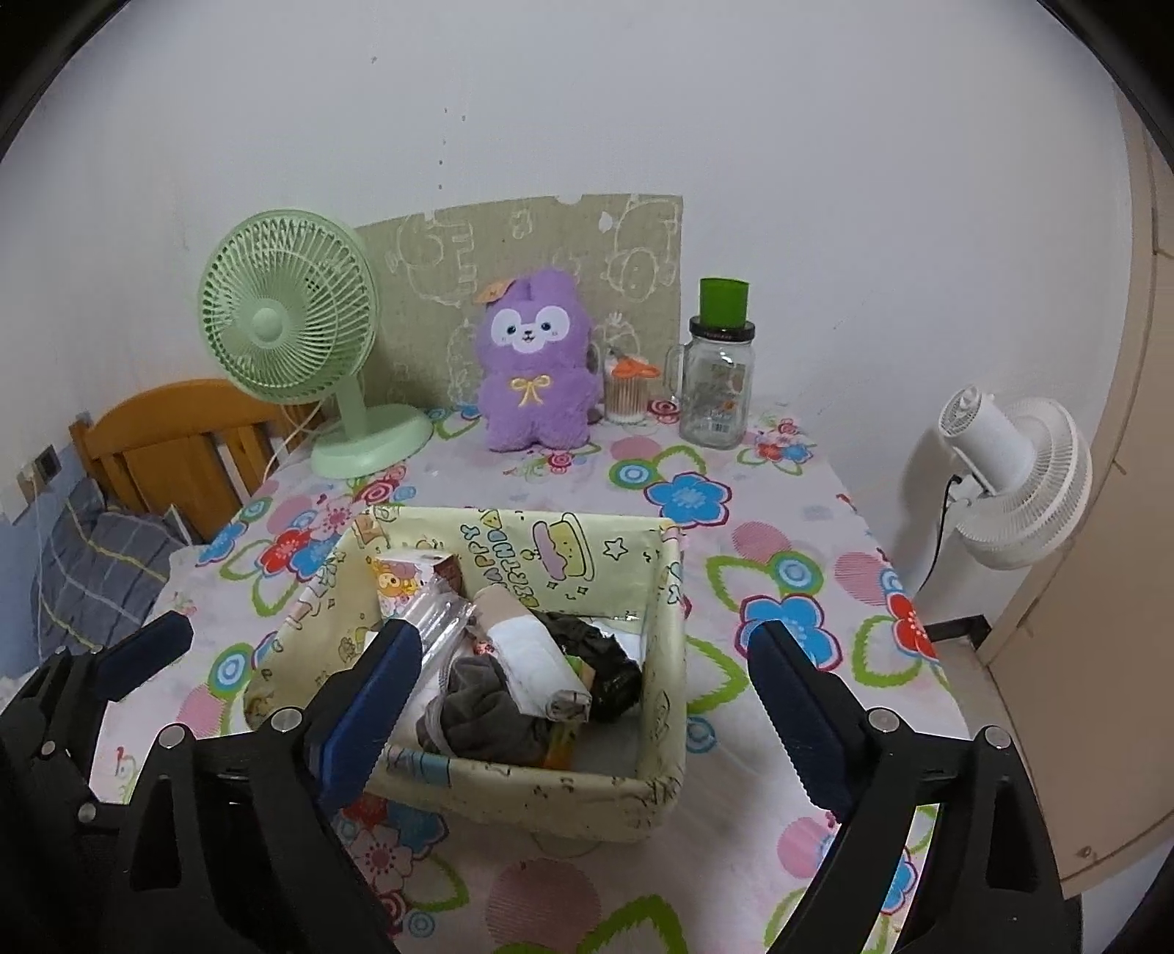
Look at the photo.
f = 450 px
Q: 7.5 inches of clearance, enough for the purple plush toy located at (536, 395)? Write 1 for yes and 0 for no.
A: 1
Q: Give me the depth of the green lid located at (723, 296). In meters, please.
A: about 0.407 meters
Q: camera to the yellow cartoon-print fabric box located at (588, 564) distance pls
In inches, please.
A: about 10.4 inches
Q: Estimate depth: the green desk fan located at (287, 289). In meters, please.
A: about 0.319 meters
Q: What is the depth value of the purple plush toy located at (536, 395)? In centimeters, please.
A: about 48.0 centimeters
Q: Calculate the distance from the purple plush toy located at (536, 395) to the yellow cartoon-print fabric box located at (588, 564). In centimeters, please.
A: about 27.1 centimeters
